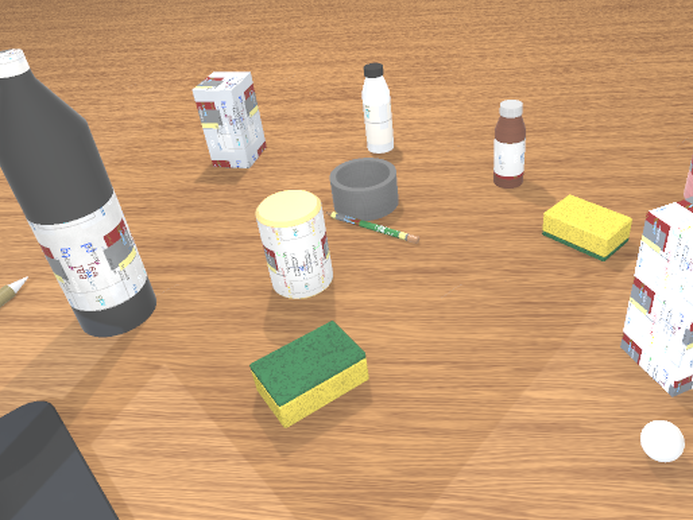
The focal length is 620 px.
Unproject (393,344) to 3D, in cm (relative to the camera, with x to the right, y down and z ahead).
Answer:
(5.0, 8.9, 65.6)

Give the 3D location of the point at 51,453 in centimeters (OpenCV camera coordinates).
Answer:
(-26.8, 17.6, 58.7)

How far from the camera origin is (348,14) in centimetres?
165.3

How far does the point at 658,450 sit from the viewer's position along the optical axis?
0.49 meters

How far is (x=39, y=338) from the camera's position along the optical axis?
734 millimetres

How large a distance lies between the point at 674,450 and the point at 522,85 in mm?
826

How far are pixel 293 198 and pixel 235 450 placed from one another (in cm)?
27.7

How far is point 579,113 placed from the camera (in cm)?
103.3

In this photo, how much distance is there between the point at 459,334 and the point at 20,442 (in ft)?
1.43

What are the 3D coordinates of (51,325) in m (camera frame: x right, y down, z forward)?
(-0.345, 0.076, 0.750)

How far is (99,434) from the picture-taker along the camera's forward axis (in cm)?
61.1

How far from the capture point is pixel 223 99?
94.0 cm

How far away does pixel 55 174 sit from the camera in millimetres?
599

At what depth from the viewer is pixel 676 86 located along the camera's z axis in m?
1.07

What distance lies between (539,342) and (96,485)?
43.6cm

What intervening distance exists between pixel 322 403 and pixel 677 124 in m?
0.75

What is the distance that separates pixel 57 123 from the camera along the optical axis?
1.936 ft
